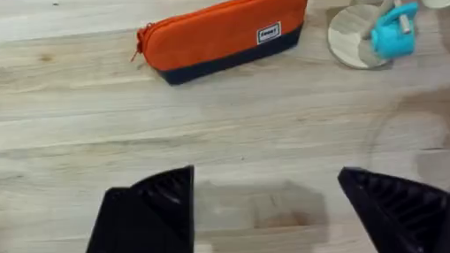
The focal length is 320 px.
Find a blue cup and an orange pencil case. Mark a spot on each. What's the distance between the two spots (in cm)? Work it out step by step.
Blue cup: at (392, 43), depth: about 39.6 cm
Orange pencil case: at (202, 42), depth: about 43.5 cm
Gap in the image plane: about 23.4 cm
Depth gap = 43.5 - 39.6 = 3.9 cm
Total distance = sqrt(gap in the image plane^2 + depth gap^2) = sqrt(23.4^2 + 3.9^2) = 23.7 cm
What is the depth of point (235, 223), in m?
0.44
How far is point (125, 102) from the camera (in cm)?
50.0
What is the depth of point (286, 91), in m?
0.48
